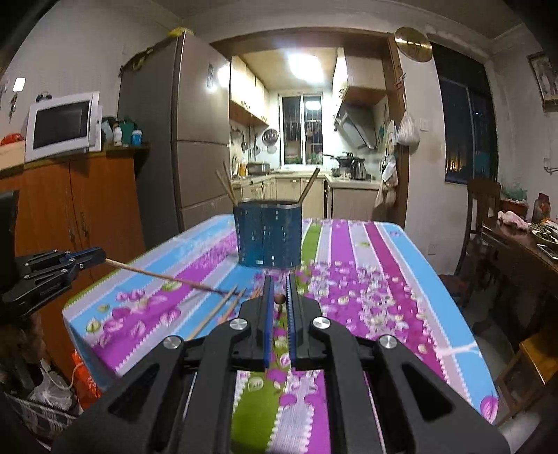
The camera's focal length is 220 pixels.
Question: Distance of the point at (337, 210) relative to the point at (357, 295) (m)? Reply in plain English.
Answer: Straight line: 1.529 metres.

Question: how far away is the point at (238, 101) from the camera in this shot
Use m. Reply in plain English.
Answer: Depth: 2.021 metres.

Question: Find the real distance, not the image one, between the point at (300, 124) and the point at (270, 383). Use m. Reply in plain English.
Answer: Around 3.879 metres, point to point.

Question: Which is more close to camera, the point at (270, 383) or the point at (411, 82)? Reply in plain English.
Answer: Closer: the point at (270, 383)

Question: Tell me the distance from the viewpoint to the point at (357, 295). Use m. Reply in plain English.
Answer: 0.360 metres from the camera.

Question: How far would I have to move to get from the point at (411, 82) to the point at (409, 247) in a straight line (m)? Reply in plain English.
Answer: 1.461 metres or so.

Question: How far into the scene is the point at (300, 124), counting from the camera (m)? Reply in plain English.
Answer: Around 3.462 metres.

